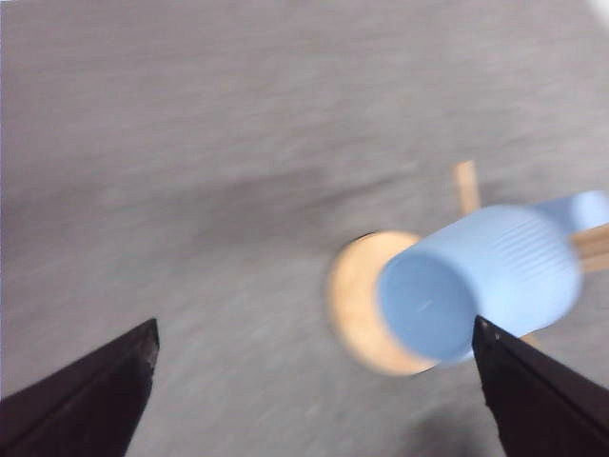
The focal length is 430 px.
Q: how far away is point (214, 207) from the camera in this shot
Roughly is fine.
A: 44 cm.
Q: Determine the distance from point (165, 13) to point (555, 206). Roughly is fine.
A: 49 cm.
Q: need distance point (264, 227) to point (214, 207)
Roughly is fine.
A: 5 cm.
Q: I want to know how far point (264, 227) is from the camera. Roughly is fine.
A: 45 cm.
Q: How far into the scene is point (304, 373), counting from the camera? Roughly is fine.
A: 42 cm.
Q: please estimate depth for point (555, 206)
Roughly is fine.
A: 48 cm.
